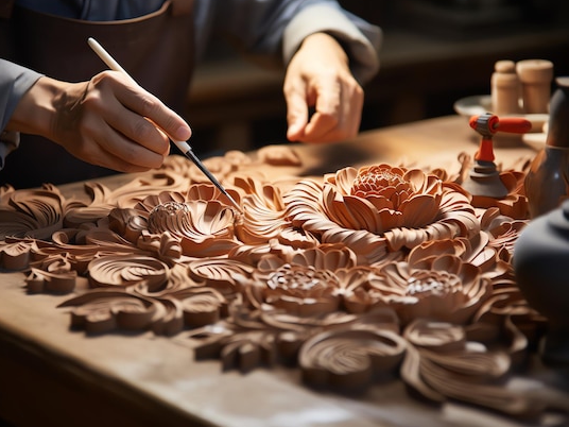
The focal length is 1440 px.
Depth estimate for the white tool handle at column 121, row 69, please. I need it in mm.
1146 mm.

Measure the carved rosette at column 381, row 209 to the white tool handle at column 121, row 69, straight line. I need it in mm.
248 mm.

longest dimension the carving tool at column 178, row 144
I need it in mm.
180 mm.

Along whichever side is longest, how long is the white tool handle at column 121, row 69 in mm?
119 mm.

